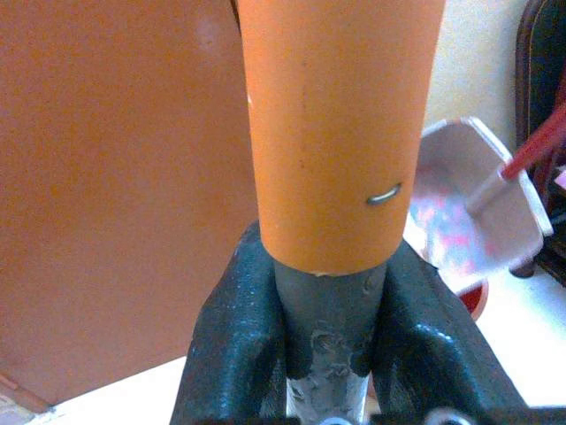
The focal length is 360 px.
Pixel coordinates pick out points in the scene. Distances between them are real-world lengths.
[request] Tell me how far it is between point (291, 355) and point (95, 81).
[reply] 59.5 cm
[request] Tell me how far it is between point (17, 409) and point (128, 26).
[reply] 91.2 cm
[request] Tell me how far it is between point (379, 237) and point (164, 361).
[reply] 103.7 cm
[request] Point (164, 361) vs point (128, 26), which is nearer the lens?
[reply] point (128, 26)
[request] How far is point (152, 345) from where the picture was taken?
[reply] 90.9 cm
